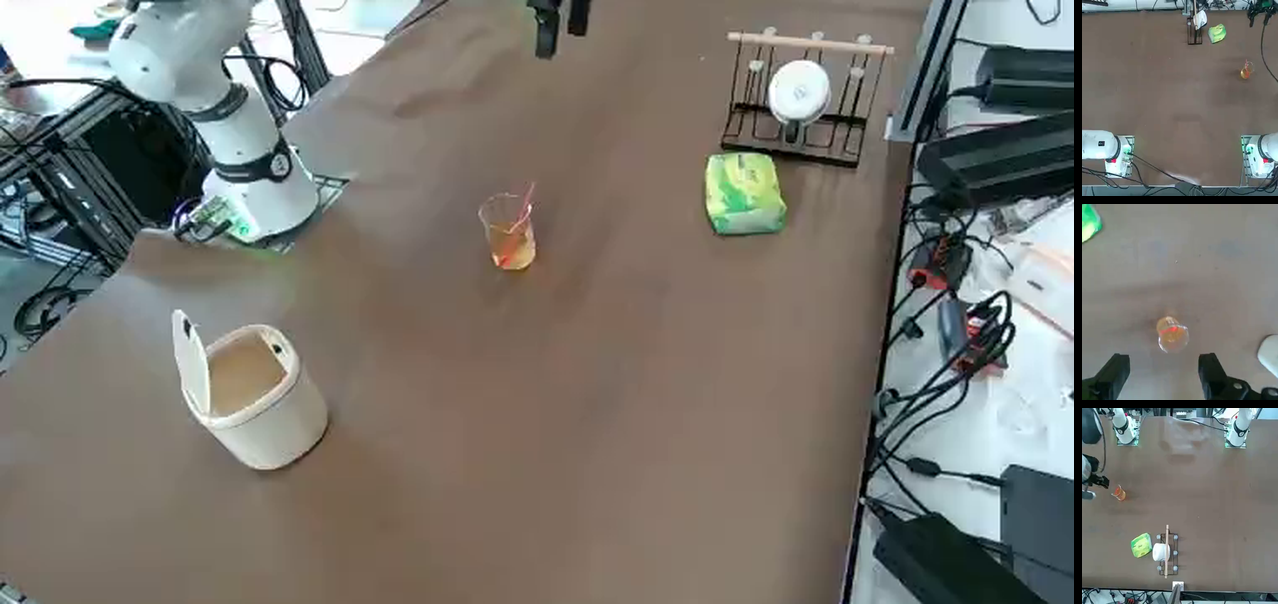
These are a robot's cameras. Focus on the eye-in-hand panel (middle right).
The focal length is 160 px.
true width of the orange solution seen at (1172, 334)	0.078 m
